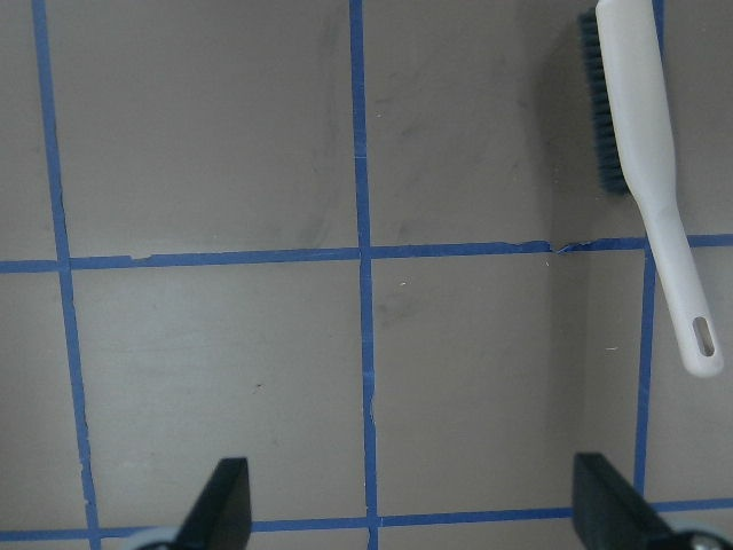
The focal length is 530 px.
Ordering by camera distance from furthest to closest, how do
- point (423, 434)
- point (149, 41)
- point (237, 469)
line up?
point (423, 434) → point (149, 41) → point (237, 469)

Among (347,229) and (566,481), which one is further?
(566,481)

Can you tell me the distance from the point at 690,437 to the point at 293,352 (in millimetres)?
357

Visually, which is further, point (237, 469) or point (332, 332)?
point (332, 332)

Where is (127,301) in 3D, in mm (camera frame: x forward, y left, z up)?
(437, 203, -25)

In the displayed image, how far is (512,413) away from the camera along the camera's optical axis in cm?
45.9

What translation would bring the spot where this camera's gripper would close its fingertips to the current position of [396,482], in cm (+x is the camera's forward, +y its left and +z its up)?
(30.7, -1.0, -12.6)

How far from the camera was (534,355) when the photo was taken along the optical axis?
45.2cm

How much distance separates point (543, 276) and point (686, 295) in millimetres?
108

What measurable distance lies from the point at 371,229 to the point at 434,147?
0.273ft

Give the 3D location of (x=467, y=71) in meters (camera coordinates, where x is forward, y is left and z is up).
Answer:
(0.417, -0.074, 0.157)

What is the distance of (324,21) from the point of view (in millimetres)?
409

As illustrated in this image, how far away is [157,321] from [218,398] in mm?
82

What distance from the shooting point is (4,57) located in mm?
406

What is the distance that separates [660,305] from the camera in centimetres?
44.8

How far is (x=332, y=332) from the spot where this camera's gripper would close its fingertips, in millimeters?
289

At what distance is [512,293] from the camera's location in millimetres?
444

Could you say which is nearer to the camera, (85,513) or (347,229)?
(347,229)

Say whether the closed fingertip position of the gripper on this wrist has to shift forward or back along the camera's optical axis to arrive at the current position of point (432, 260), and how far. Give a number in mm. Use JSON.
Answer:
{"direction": "forward", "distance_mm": 279}

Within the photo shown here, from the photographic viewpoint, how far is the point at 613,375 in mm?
457

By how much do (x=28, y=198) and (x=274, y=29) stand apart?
23.9 centimetres

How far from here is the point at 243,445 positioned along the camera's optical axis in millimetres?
458

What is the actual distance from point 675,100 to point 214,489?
452mm

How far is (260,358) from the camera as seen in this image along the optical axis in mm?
447

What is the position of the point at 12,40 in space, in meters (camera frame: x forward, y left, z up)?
(0.404, 0.278, 0.178)

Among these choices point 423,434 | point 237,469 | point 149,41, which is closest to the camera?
point 237,469

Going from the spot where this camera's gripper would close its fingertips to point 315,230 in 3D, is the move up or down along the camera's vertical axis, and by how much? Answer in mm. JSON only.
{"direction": "up", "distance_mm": 93}
